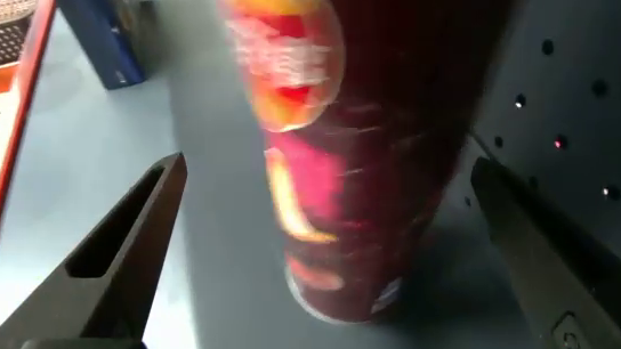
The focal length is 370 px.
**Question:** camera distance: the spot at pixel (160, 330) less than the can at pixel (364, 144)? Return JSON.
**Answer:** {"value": false}

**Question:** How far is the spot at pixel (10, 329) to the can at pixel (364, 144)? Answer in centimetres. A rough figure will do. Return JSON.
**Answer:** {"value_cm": 8}

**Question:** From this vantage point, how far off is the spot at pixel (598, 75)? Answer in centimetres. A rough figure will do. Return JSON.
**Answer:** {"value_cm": 12}

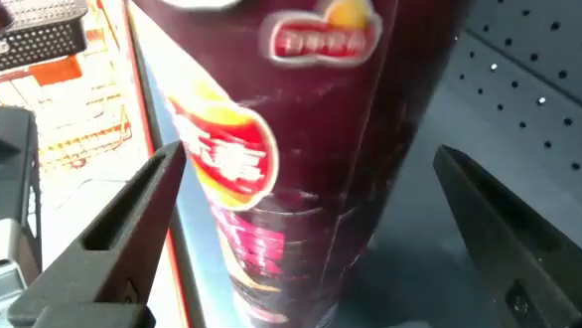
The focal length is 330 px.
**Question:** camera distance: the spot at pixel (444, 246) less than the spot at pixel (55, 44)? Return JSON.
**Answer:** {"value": true}

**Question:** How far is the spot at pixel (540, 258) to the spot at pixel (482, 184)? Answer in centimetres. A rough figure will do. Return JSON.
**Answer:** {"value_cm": 3}

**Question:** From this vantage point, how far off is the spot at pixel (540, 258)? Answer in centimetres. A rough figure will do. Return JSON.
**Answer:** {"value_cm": 7}

